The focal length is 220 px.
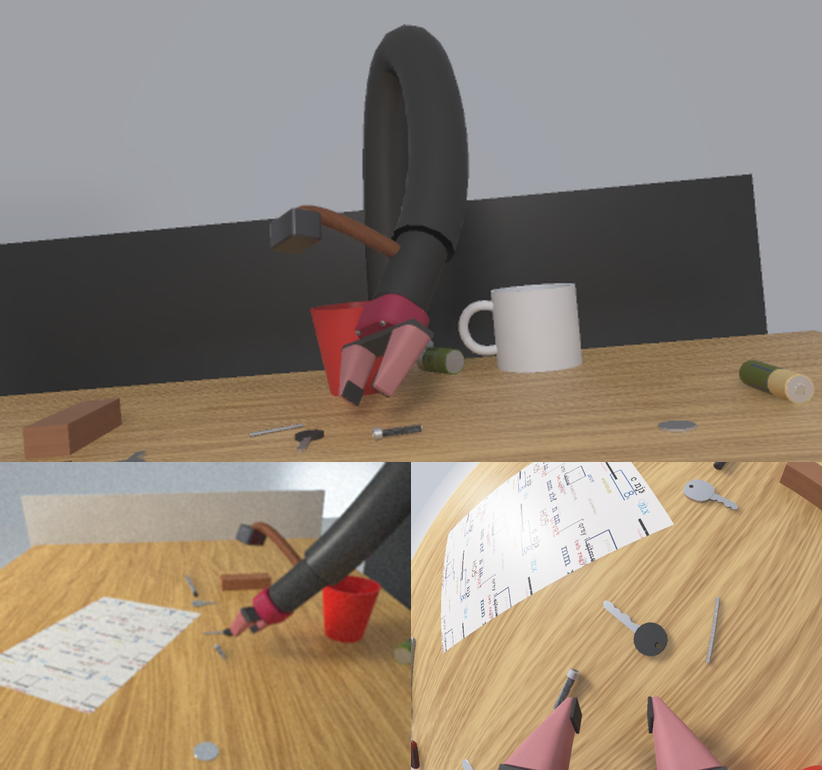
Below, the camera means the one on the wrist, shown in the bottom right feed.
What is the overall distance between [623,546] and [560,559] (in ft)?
0.182

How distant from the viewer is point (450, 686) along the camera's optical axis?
0.648ft

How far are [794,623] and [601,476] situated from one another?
8.39 inches

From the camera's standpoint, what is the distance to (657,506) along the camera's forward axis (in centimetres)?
15.9

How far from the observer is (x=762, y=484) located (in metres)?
0.135

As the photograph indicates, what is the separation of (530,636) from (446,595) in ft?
0.592

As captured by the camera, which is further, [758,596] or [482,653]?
[482,653]

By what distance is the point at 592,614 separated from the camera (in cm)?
15.6

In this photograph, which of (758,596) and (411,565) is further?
(411,565)

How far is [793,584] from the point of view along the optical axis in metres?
0.115

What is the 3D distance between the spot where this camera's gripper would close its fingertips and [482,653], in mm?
151

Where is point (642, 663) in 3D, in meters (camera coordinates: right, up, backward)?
(0.016, -0.031, -0.138)

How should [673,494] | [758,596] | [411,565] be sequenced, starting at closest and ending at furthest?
[758,596]
[673,494]
[411,565]

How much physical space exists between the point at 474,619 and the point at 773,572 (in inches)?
10.89

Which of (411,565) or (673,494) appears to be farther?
(411,565)

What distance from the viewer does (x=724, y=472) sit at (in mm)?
148

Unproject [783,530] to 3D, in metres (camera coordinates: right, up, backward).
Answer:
(0.128, 0.067, -0.123)

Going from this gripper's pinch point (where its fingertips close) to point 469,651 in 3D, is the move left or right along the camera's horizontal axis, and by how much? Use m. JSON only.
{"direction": "left", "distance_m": 0.155}

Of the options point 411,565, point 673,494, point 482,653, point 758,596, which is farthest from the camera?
point 411,565

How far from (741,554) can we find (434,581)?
0.399 meters

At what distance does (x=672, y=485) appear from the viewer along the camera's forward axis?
160 mm

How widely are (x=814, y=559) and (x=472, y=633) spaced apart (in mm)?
321

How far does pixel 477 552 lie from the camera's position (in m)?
0.225

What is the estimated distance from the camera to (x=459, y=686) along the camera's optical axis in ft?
0.628

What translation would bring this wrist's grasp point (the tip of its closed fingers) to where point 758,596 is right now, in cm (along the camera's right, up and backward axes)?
(9.6, 6.3, -0.9)

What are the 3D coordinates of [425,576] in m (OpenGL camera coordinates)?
(-0.340, 0.069, -0.278)
